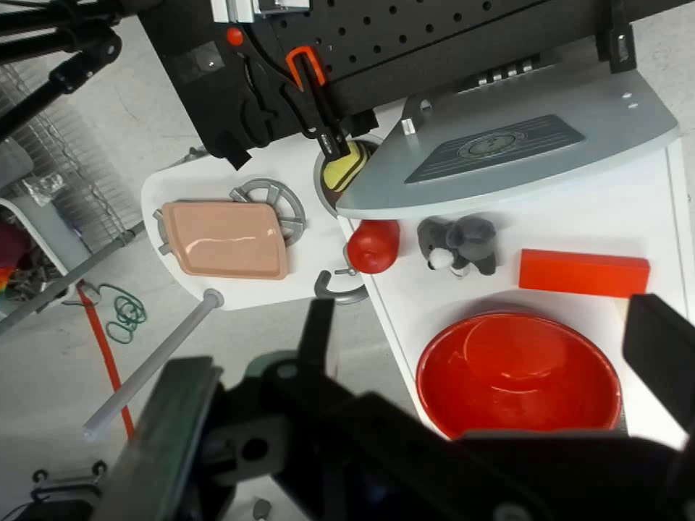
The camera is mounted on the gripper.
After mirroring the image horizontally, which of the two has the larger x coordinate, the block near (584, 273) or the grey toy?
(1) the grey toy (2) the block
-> 1
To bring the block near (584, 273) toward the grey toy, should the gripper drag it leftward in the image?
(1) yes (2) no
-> 1
